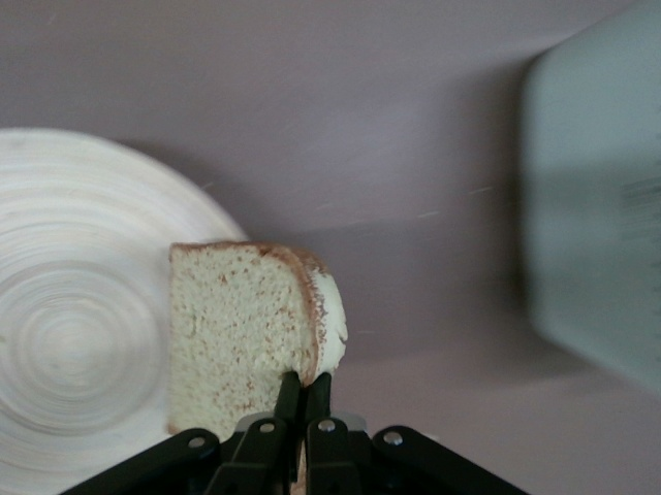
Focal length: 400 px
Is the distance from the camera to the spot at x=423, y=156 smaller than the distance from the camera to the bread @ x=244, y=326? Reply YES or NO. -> NO.
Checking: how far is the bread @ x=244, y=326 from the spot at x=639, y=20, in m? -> Around 0.256 m.
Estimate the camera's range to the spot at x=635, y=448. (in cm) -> About 37.9 cm from the camera.
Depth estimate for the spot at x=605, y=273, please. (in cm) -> Close to 24.3 cm.
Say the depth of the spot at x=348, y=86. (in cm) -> 29.9 cm or so.
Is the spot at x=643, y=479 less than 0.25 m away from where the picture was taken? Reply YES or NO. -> NO.
